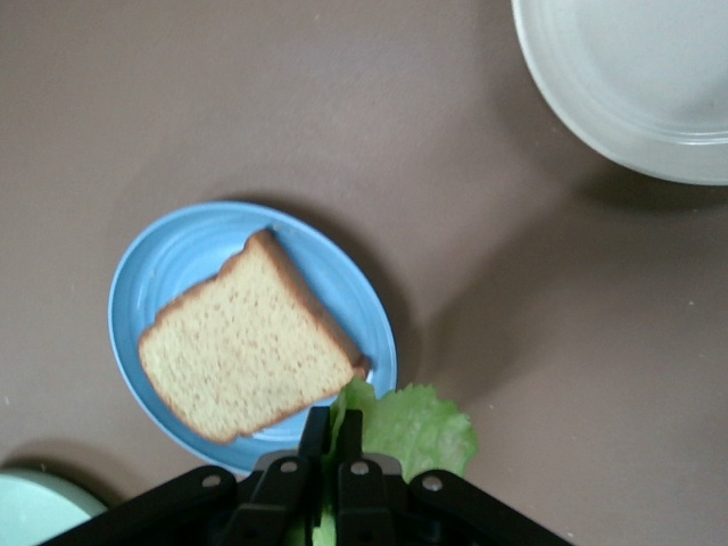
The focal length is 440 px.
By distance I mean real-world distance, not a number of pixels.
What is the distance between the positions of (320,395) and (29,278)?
0.248 meters

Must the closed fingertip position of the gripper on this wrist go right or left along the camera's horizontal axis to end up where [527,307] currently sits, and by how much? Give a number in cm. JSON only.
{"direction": "right", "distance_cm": 10.7}

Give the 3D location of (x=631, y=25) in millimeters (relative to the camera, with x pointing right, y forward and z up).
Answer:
(123, 202, 116)

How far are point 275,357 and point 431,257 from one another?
0.118 m

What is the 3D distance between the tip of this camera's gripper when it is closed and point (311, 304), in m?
0.119

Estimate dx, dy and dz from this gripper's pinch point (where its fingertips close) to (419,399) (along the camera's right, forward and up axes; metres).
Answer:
(0.032, 0.017, 0.009)

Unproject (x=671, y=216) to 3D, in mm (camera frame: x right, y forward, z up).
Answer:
(162, 232, 31)

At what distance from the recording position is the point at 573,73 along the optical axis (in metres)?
0.206

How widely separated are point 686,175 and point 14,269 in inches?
17.47

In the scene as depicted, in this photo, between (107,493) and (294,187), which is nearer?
(294,187)

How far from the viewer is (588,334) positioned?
0.263 m

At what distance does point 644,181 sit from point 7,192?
0.414 m

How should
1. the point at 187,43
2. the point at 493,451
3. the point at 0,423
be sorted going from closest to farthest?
the point at 187,43 → the point at 493,451 → the point at 0,423

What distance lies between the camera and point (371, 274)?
10.93 inches

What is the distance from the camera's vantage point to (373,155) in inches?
9.99

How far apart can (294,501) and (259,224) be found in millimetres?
190

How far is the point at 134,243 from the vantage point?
0.889ft

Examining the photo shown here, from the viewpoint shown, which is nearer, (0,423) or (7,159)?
(7,159)

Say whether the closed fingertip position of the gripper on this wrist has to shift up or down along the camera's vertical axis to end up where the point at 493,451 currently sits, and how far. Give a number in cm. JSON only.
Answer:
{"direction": "down", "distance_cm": 6.2}

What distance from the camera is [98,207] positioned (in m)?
0.303

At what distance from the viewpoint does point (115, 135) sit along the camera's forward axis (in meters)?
0.283

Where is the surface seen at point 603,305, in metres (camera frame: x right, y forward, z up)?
(0.138, 0.255, -0.018)

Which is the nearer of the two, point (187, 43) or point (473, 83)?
point (473, 83)

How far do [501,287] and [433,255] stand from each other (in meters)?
0.045

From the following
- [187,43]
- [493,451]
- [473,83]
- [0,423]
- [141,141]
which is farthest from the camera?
[0,423]

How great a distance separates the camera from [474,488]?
108mm

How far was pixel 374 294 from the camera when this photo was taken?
0.255m
